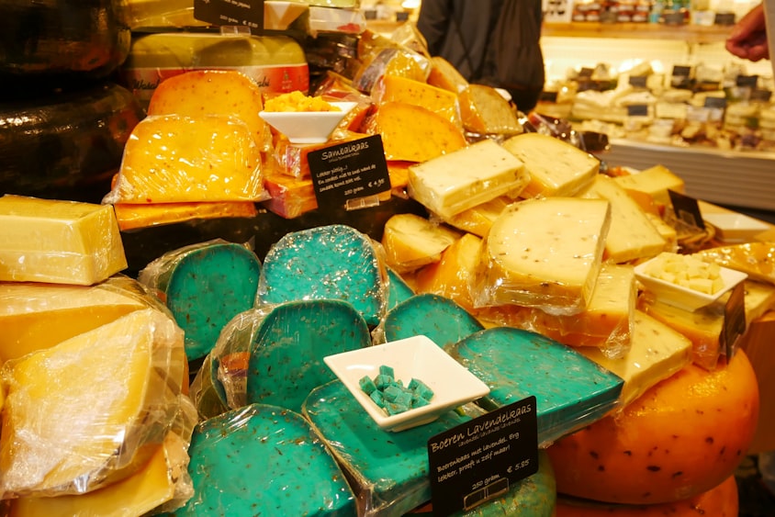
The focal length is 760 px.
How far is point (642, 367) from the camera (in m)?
0.608
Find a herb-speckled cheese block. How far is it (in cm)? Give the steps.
Pixel: (539, 378)
Endpoints: (447, 347), (612, 408)
Span in the image = √((612 − 447)² + (408 − 347)²) = 176 px
Real span ≈ 13.0 cm
Distance = focal length × real span / span in the image = 760 × 13.0 / 176 = 56.1 cm
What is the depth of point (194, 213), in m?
0.671
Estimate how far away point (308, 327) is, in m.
0.551
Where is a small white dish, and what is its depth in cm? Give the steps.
Pixel: (404, 369)
Endpoints: (327, 364), (488, 391)
Span in the image = √((488 − 327)² + (391 − 364)²) = 163 px
Real span ≈ 11.1 cm
Distance = focal length × real span / span in the image = 760 × 11.1 / 163 = 51.8 cm
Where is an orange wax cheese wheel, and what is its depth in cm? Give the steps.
Pixel: (664, 440)
Endpoints: (559, 488), (758, 396)
Span in the image = √((758 − 559)² + (488 − 396)²) = 219 px
Real span ≈ 18.0 cm
Distance = focal length × real span / span in the image = 760 × 18.0 / 219 = 62.5 cm
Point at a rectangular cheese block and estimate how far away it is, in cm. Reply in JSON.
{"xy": [91, 406], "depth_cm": 43.4}
